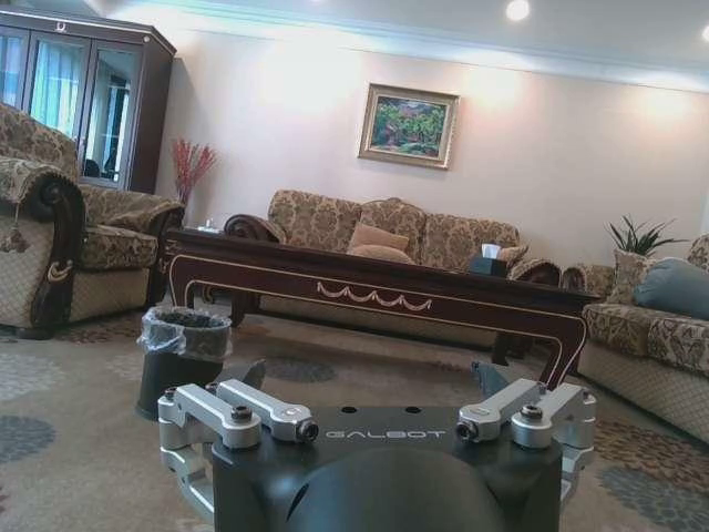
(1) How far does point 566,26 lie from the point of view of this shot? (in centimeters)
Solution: 341.1 cm.
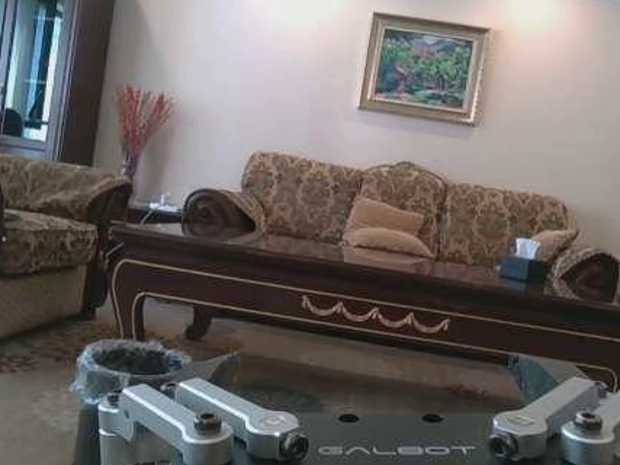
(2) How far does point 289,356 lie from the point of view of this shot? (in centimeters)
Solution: 251.8 cm.
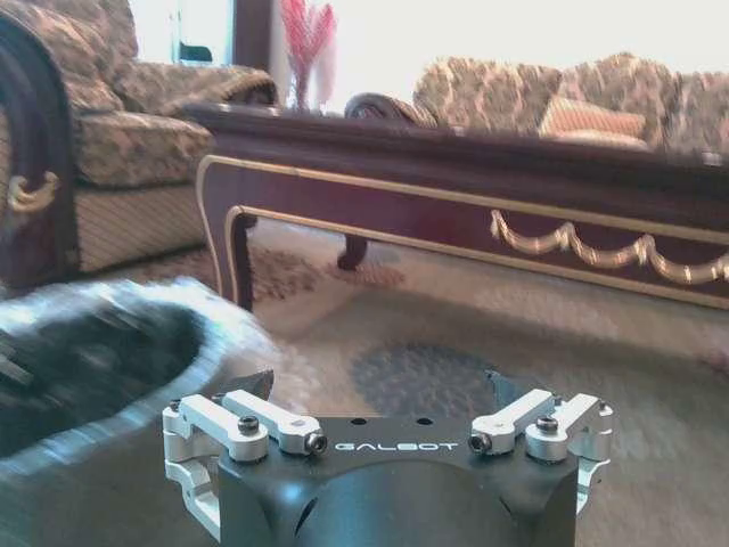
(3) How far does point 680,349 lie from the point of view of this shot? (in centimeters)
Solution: 128.8 cm.
